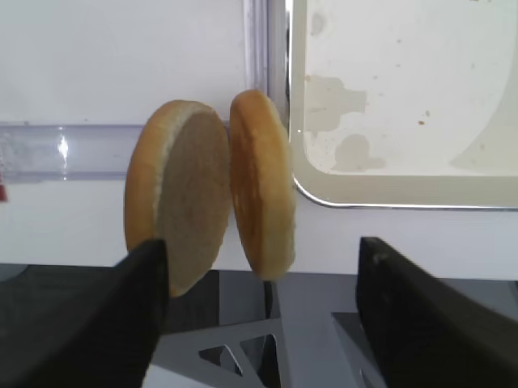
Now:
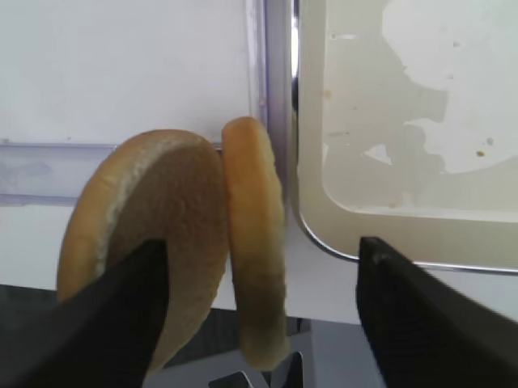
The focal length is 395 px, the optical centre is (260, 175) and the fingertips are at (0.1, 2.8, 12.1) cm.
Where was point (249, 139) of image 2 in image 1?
[261, 101]
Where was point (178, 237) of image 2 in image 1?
[198, 187]
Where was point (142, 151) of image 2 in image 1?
[179, 110]
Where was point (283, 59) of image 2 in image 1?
[272, 53]
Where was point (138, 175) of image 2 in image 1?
[180, 125]
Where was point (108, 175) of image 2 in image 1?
[159, 123]
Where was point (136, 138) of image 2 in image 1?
[171, 102]
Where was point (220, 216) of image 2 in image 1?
[224, 178]
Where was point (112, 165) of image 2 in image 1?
[160, 117]
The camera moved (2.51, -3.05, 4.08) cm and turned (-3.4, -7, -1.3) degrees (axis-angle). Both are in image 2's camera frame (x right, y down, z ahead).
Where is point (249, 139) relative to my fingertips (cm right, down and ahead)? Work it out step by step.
Same point in image 1: (261, 101)
Lens distortion: small
With the camera's turn undone = (261, 101) rotated by (3.4, 7, 1.3) degrees = (312, 76)
Disparity in x = 312 − 249 = 63 px
Pixels from centre = 312 − 260 = 52 px
Depth = (focal length × move right − pixels from centre × move ahead) ÷ disparity = (395 × 2.51 − 52 × 4.08) ÷ 63 = (991.45 − 212.16) ÷ 63 = 779.29 ÷ 63 = 12.4 cm
Right of the camera = (x − centre x) × depth ÷ focal length = (249 − 260) × 12.4 ÷ 395 = -0.3 cm
Down from the camera = (y − centre y) × depth ÷ focal length = (139 − 175) × 12.4 ÷ 395 = -1.1 cm
From the fingertips = (right, down, depth) − fingertips = (-0.3, -1.1, 12.4) − (0.1, 2.8, 12.1) = (-0.4, -3.9, 0.3) cm
Between the fingers? no
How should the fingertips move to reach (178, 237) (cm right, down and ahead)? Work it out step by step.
Same point in image 1: (198, 187)
Lens distortion: small
With the camera's turn undone = (198, 187) rotated by (3.4, 7, 1.3) degrees = (247, 163)
Disparity in y = 163 − 237 = -74 px
Pixels from centre = 163 − 175 = -12 px
Depth = (focal length × move down − pixels from centre × move ahead) ÷ disparity = (395 × (-3.05) − (-12) × 4.08) ÷ (-74) = (-1204.75 − (-48.96)) ÷ (-74) = -1155.79 ÷ (-74) = 15.6 cm
Right of the camera = (x − centre x) × depth ÷ focal length = (178 − 260) × 15.6 ÷ 395 = -3.2 cm
Down from the camera = (y − centre y) × depth ÷ focal length = (237 − 175) × 15.6 ÷ 395 = 2.4 cm
From the fingertips = (right, down, depth) − fingertips = (-3.2, 2.4, 15.6) − (0.1, 2.8, 12.1) = (-3.3, -0.4, 3.5) cm
Between the fingers? no
